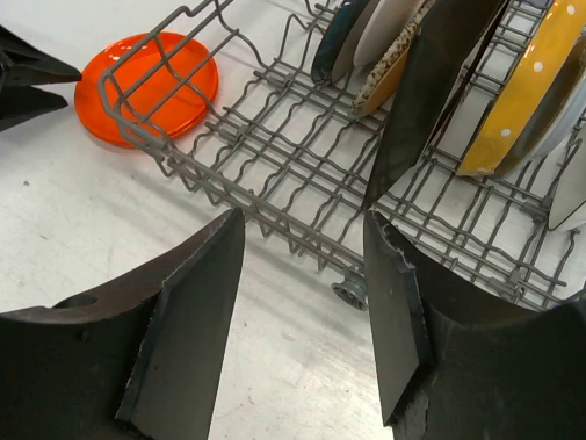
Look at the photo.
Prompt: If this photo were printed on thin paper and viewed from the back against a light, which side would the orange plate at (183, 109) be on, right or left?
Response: Right.

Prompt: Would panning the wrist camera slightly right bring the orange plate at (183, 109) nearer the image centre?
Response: No.

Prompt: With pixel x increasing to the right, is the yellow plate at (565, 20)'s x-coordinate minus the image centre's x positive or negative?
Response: Positive.

